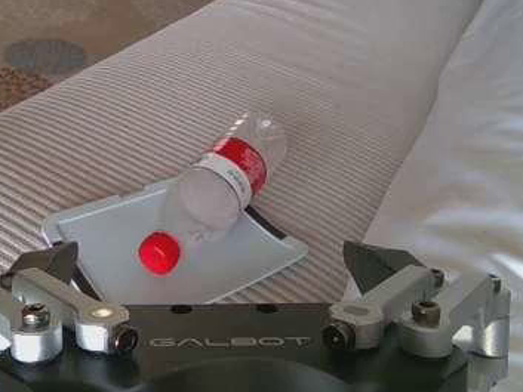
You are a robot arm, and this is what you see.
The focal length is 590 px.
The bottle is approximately 6.1 cm in width.
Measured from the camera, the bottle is 51.4 cm away.
